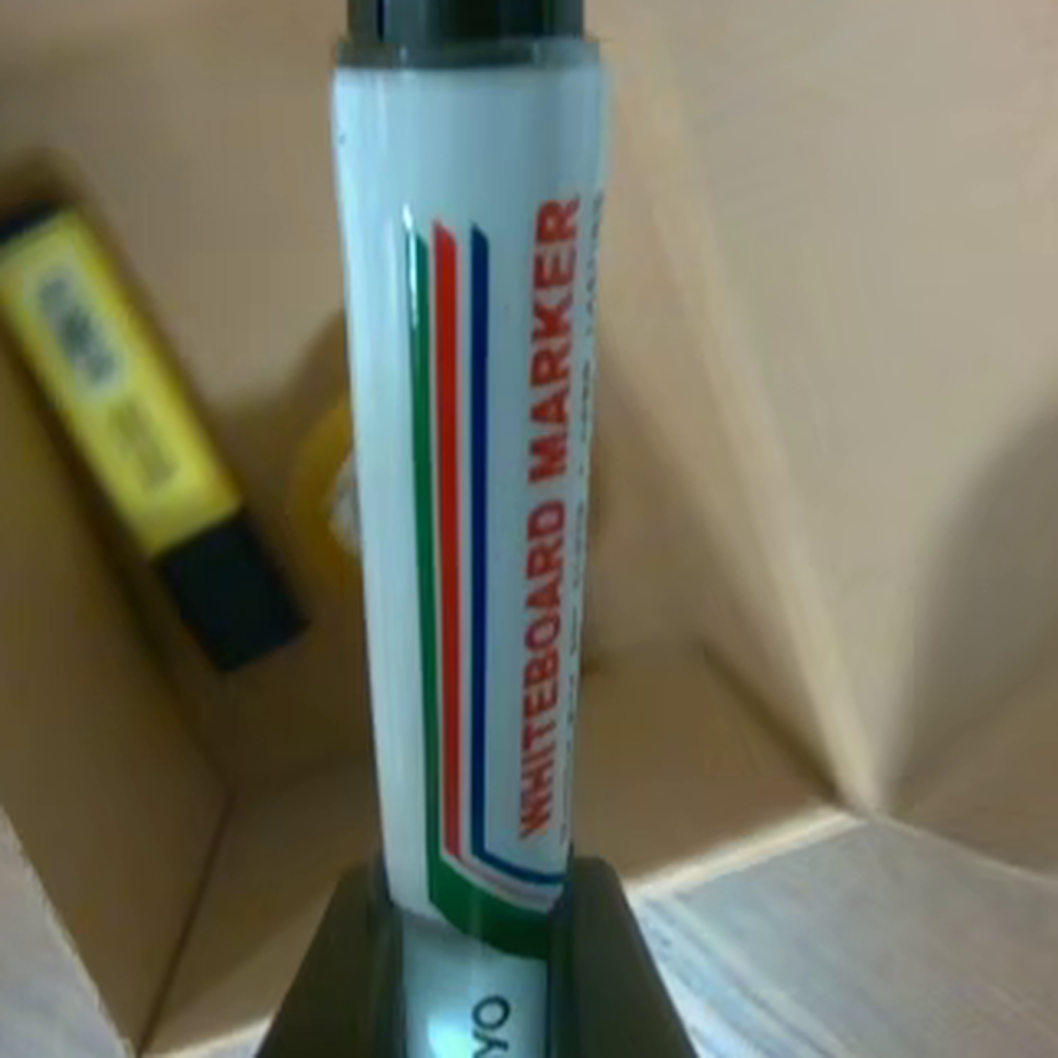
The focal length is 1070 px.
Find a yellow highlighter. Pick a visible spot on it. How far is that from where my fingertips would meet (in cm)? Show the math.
Where the fingertips would meet: pixel (482, 913), depth ≈ 9.5 cm
Yellow highlighter: pixel (54, 283), depth ≈ 23.8 cm
Forward = object depth − fingertip depth = 23.8 − 9.5 = 14.3 cm
Right of the fingertips ≈ -9.7 cm
Down from the fingertips ≈ -8.9 cm
Total distance = √(forward² + right² + down²) = √(14.3² + (-9.7)² + (-8.9)²) = 19.4 cm
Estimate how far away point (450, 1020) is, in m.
0.08
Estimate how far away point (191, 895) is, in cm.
22.9
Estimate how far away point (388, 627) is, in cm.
7.2
